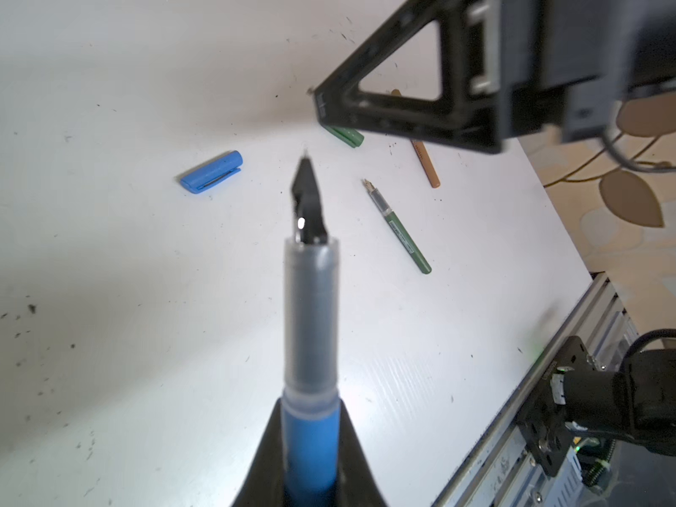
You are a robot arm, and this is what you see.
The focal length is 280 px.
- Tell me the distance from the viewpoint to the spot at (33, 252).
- 167 millimeters
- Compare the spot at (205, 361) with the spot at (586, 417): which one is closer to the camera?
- the spot at (205, 361)
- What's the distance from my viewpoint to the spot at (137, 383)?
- 178 millimeters
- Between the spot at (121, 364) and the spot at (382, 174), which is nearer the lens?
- the spot at (121, 364)
